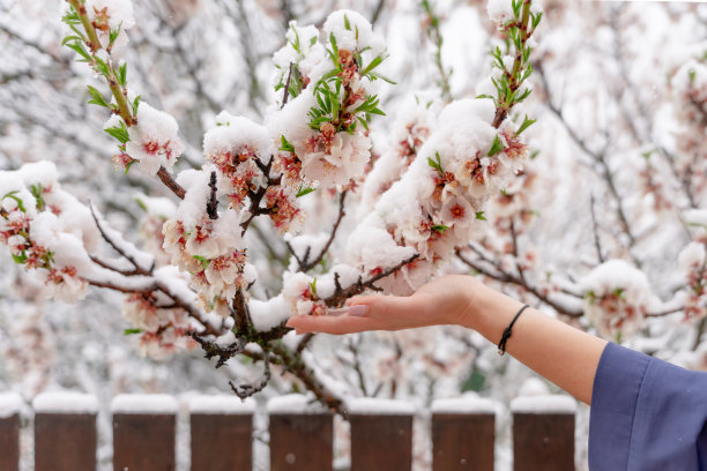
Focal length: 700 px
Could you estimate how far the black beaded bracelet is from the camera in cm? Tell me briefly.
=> Maybe 65.4 centimetres.
